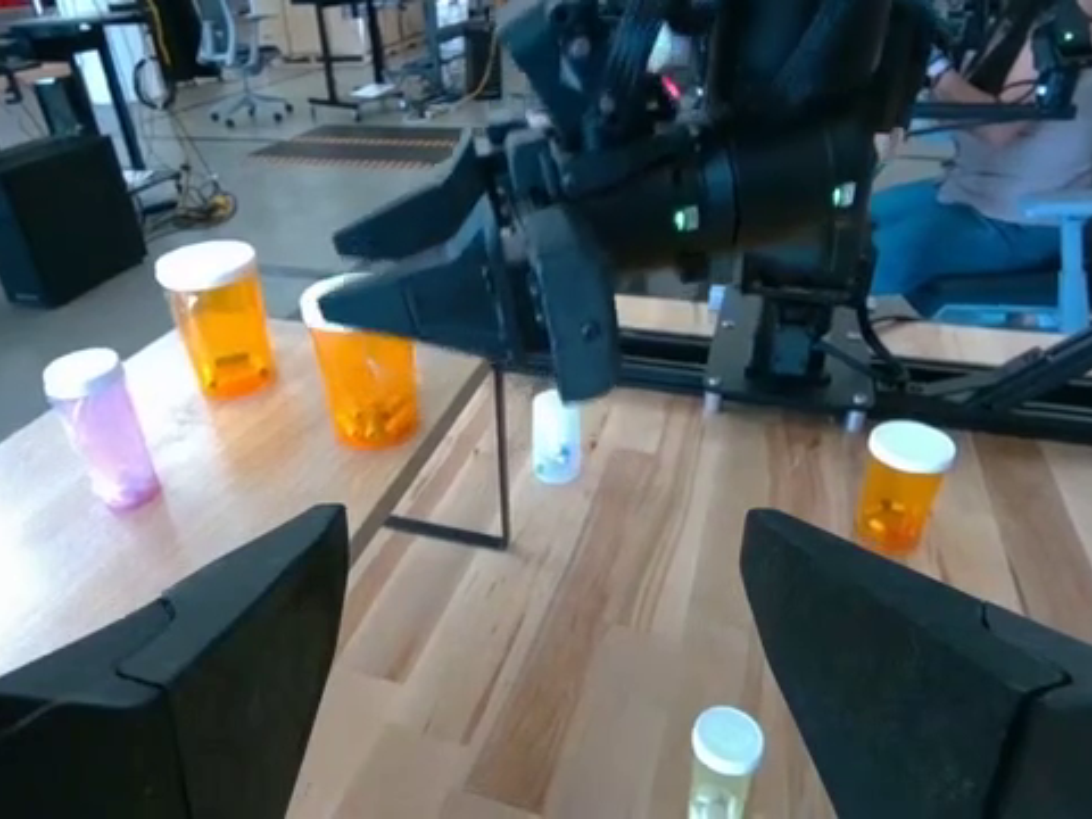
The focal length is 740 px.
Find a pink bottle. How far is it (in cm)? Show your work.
Pixel: (87, 390)
Endpoints: (75, 354), (127, 509)
Size in the image = √((127 − 75)² + (509 − 354)²) = 163 px
Actual size ≈ 6.5 cm
Distance = focal length × actual size ÷ size in the image = 740 × 6.5 ÷ 163 = 29.5 cm
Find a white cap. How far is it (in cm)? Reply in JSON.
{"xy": [911, 444], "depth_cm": 43.4}
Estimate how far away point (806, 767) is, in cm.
34.0
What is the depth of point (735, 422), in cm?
58.1
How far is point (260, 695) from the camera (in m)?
0.073
